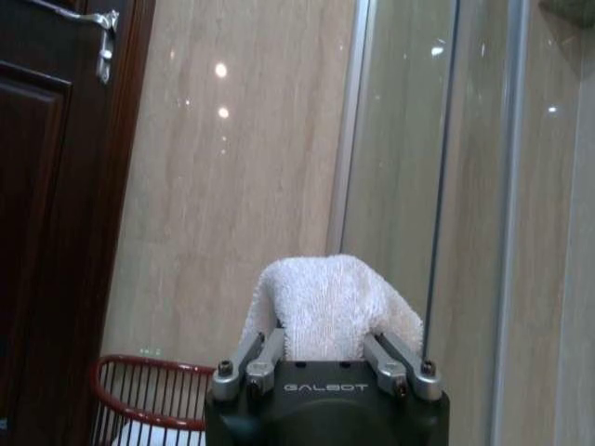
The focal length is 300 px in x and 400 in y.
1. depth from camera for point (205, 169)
The depth is 72.9 centimeters.
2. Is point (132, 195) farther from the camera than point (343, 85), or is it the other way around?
Point (343, 85), I'd say.
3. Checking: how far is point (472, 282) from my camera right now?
Looks like 38.6 centimeters.
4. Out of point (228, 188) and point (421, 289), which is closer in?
It's point (421, 289).
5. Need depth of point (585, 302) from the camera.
96.3 centimeters.
